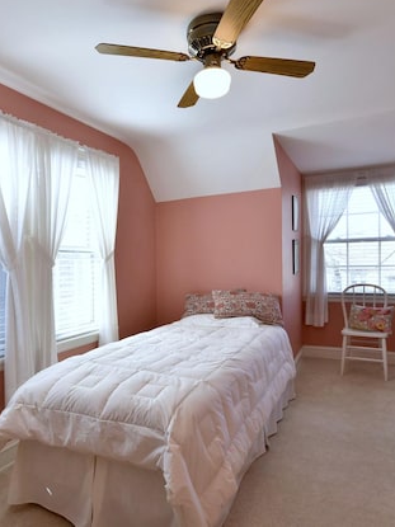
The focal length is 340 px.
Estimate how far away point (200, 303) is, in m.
3.66
